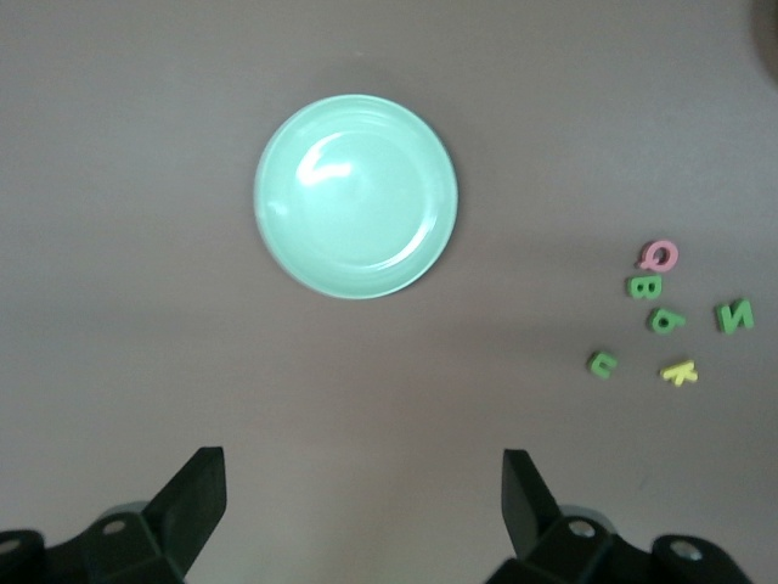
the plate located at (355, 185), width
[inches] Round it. 8 inches
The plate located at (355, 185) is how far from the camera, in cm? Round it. 49 centimetres
